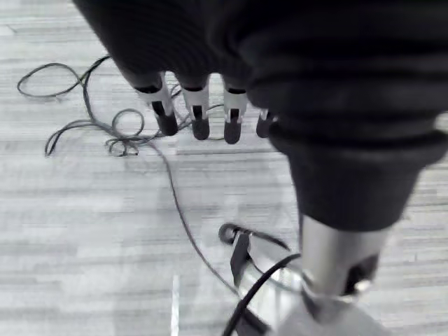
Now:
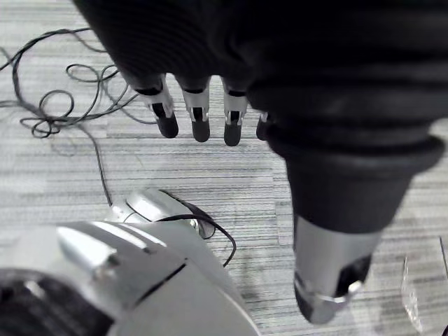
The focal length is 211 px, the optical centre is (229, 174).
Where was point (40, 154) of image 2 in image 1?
[116, 172]
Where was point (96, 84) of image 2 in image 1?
hidden
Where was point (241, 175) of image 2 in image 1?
hidden
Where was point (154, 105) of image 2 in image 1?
on the gripper
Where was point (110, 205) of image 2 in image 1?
[183, 223]
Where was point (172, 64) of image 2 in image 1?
on the gripper
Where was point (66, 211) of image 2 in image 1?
[143, 227]
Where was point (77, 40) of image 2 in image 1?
hidden
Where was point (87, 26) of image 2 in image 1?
hidden
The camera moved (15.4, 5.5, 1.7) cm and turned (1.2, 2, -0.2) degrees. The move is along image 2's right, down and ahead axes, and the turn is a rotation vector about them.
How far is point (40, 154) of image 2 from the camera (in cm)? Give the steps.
In image 1: (116, 172)
Lens distortion: small
With the camera's turn undone = (116, 172) rotated by (-1.2, -2, 0.2) degrees = (106, 176)
Parallax in x = 106 - 40 = 66 px
Pixels from centre = 106 - 229 = -123 px
Depth = (focal length × move right - pixels from centre × move ahead) / parallax = (211 × 15.4 - (-123) × 1.7) / 66 = (3249.4 - (-209.1)) / 66 = 3458.5 / 66 = 52.4 cm
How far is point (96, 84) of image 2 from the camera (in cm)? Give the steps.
In image 1: hidden, so can't triangulate
Estimated depth ≈ 57.0 cm
